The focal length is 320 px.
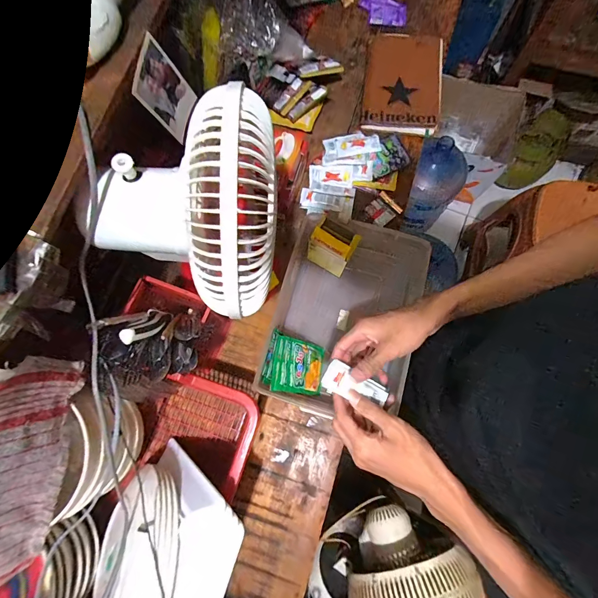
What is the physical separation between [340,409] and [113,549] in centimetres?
32.9

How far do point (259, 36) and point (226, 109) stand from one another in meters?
0.262

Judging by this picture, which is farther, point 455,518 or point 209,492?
point 209,492

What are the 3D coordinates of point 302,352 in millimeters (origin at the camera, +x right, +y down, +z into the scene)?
(5, 77, 464)

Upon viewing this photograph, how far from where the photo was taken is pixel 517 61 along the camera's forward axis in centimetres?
144.9

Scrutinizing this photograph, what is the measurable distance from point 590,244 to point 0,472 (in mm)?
577

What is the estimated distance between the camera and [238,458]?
408 millimetres

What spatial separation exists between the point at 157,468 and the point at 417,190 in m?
1.156

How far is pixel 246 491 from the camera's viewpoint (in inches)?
19.20

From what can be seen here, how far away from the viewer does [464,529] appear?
0.988 feet

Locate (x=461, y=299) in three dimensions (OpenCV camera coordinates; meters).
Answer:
(0.180, 0.001, 0.359)

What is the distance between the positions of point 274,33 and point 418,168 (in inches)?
31.58

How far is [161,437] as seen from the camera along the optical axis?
19.85 inches

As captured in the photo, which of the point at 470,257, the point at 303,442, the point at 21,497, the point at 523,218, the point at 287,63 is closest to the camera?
the point at 21,497

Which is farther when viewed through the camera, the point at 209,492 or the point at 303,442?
the point at 303,442

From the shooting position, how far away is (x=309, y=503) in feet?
1.576

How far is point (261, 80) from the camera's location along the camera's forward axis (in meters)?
0.619

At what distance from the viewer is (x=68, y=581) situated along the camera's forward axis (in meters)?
0.375

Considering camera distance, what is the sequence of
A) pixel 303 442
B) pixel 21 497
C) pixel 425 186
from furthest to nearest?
pixel 425 186
pixel 303 442
pixel 21 497

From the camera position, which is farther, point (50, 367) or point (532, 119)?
point (532, 119)

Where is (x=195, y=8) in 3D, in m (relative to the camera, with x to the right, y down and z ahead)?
(-0.119, -0.334, 0.373)

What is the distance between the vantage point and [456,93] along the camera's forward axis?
134.8 cm

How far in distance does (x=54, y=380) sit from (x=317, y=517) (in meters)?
0.392
